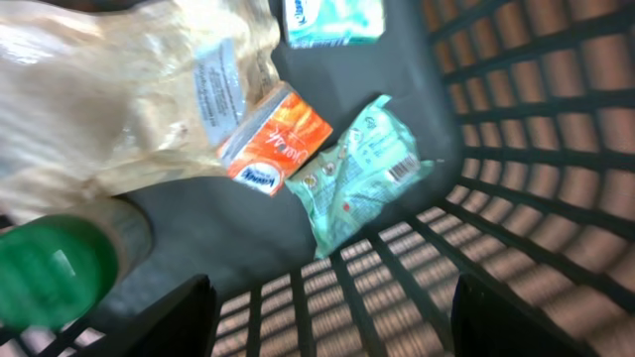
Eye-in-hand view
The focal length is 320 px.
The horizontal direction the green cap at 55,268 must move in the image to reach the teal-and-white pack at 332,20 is right.
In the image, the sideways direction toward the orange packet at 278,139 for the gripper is left.
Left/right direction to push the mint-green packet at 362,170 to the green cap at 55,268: left.
